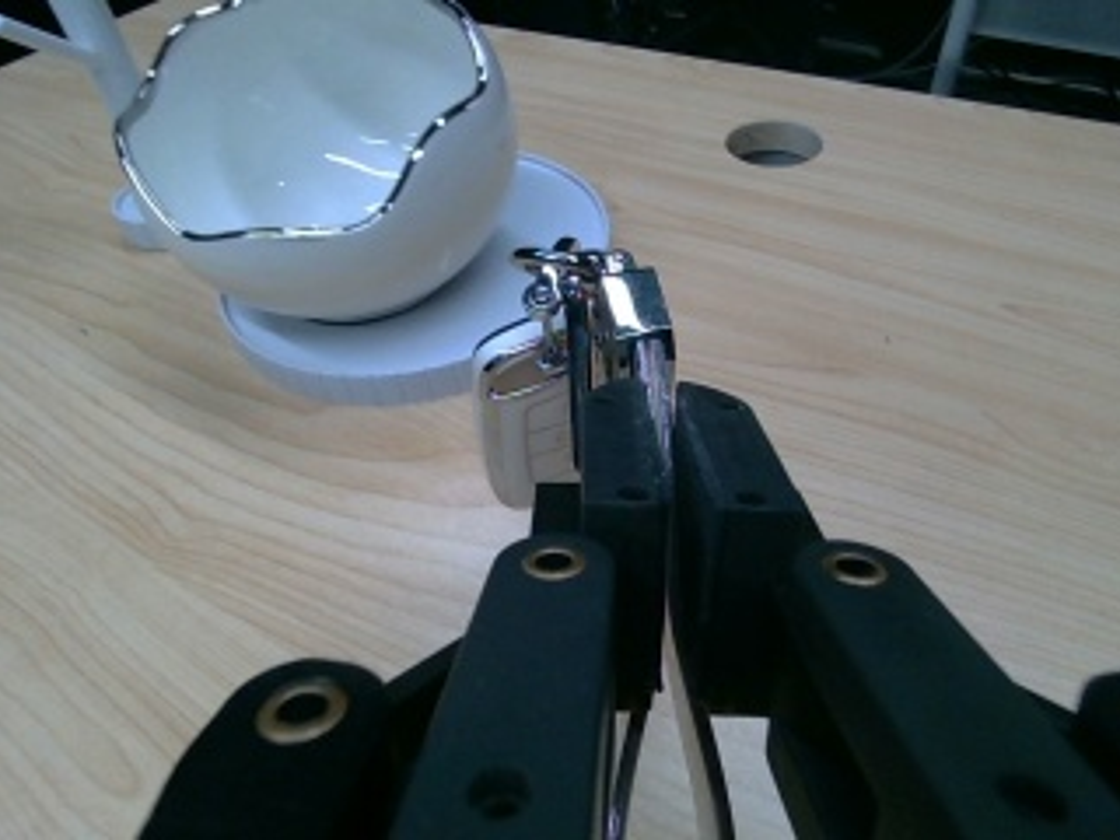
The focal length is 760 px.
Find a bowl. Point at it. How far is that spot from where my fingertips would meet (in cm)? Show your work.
Where the fingertips would meet: at (657, 464), depth ≈ 11.2 cm
Bowl: at (316, 127), depth ≈ 31.9 cm
Forward = object depth − fingertip depth = 31.9 − 11.2 = 20.7 cm
Right of the fingertips ≈ -12.7 cm
Down from the fingertips ≈ -12.9 cm
Straight-line distance = √(forward² + right² + down²) = √(20.7² + (-12.7)² + (-12.9)²) = 27.5 cm
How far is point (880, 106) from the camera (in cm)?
41.6
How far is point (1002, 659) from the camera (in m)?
0.203
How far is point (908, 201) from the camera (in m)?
0.352
